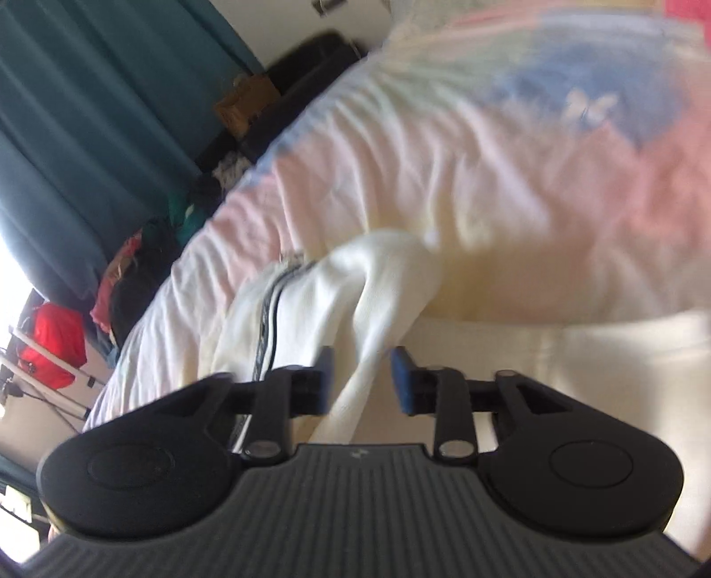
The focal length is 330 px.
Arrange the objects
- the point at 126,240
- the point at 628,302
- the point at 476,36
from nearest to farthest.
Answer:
the point at 628,302, the point at 476,36, the point at 126,240

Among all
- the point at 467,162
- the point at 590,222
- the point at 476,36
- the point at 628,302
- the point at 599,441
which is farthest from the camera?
the point at 476,36

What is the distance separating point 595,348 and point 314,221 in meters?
0.31

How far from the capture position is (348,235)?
1.091ft

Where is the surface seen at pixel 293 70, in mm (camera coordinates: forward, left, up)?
(1287, 316, 945)

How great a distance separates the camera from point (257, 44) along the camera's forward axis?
4.483ft

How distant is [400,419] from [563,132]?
288 millimetres

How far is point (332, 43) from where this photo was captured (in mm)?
1144

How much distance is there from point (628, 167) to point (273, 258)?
1.234ft

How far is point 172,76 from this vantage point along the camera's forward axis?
1188 millimetres

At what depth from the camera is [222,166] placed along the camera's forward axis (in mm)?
1374

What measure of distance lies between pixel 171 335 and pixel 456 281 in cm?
38.6

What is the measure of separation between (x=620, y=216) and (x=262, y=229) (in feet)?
1.32

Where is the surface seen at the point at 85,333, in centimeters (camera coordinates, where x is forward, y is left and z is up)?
(95.5, 109.8, -22.7)

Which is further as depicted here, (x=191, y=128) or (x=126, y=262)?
(x=191, y=128)

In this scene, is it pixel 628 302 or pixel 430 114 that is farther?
pixel 430 114

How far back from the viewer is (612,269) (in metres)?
0.17

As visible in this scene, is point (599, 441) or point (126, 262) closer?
point (599, 441)

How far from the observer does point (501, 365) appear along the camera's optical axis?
0.593ft

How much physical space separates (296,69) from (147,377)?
4.626ft

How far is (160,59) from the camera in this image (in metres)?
1.12

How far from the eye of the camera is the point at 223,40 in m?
1.31

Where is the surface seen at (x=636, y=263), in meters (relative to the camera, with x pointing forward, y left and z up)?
(0.157, -0.174, 0.008)
